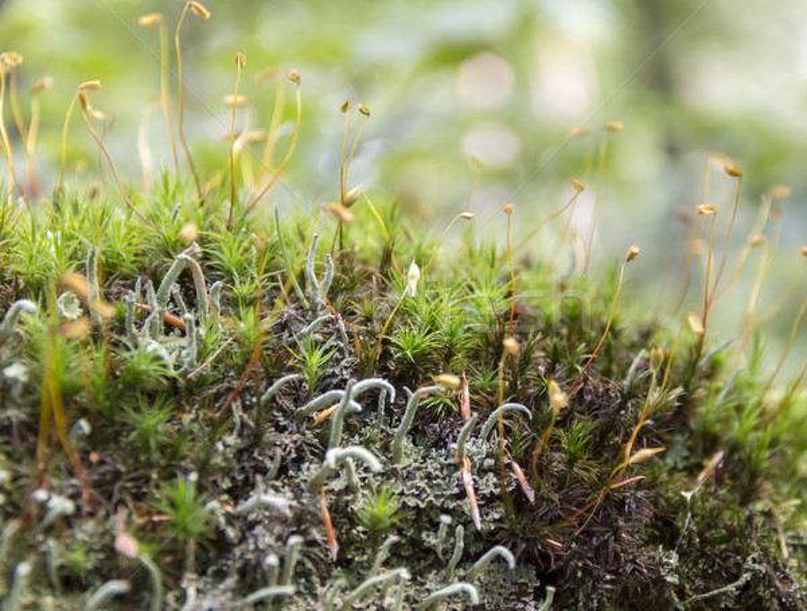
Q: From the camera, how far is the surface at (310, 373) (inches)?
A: The surface at (310, 373) sits about 4.8 in away.
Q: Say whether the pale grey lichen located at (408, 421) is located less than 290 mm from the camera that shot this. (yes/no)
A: Yes.
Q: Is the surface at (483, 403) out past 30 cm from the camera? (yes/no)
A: No.
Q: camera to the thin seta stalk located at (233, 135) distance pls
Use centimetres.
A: 13.9 cm from the camera.
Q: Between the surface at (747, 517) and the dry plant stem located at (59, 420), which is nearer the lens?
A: The dry plant stem located at (59, 420) is nearer the lens.
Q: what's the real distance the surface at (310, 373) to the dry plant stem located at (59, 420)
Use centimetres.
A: That's roughly 3.6 cm.
